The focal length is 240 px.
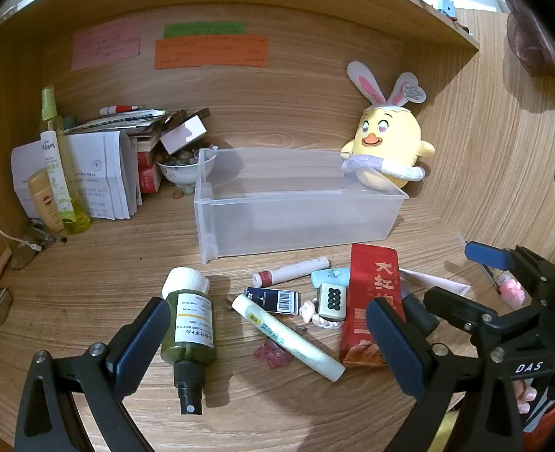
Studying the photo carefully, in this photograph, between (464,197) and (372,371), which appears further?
(464,197)

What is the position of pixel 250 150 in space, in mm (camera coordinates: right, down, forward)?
(-40, -114, 343)

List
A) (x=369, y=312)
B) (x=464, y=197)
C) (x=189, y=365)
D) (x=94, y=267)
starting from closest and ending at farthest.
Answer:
(x=369, y=312)
(x=189, y=365)
(x=94, y=267)
(x=464, y=197)

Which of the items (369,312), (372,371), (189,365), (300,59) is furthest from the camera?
(300,59)

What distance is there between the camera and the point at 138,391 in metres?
0.122

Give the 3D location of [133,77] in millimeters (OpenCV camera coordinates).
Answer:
(-255, -271, 303)

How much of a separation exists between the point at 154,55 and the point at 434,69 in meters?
0.541

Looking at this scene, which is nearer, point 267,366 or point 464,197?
point 267,366

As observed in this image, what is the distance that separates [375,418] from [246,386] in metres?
0.105

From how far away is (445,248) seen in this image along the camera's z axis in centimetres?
31.1

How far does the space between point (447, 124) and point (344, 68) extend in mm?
240

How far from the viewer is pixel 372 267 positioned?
22.2cm

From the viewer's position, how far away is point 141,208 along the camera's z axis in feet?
1.059

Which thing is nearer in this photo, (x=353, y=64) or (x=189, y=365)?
(x=189, y=365)

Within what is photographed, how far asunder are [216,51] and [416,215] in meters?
0.474

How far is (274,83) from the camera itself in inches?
15.40

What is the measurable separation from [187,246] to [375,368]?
240 millimetres

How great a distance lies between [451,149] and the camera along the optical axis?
34.5 centimetres

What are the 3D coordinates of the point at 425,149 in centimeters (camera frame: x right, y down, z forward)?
(25.8, -13.4, 33.6)

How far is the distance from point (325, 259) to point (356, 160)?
0.213 metres

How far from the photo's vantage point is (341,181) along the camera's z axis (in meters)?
0.419

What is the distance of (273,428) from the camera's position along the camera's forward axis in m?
0.118

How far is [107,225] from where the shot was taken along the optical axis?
0.279 m
